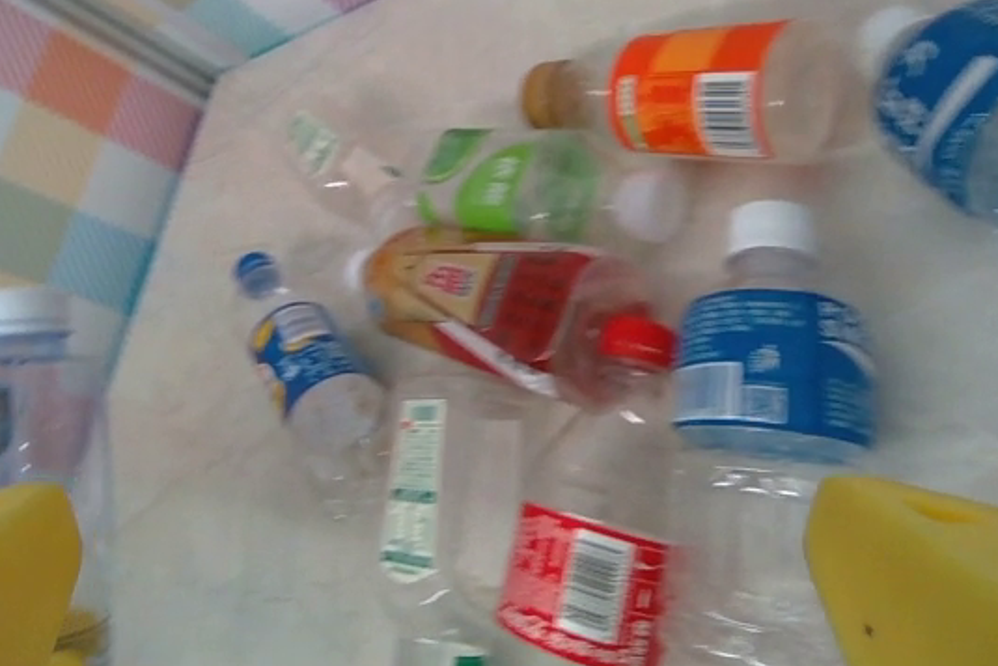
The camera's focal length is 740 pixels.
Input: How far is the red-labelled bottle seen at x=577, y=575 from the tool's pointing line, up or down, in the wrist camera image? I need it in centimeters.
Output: down 14.4 centimetres
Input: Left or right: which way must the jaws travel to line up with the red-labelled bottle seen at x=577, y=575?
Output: right
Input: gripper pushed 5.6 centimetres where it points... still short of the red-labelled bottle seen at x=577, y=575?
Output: yep
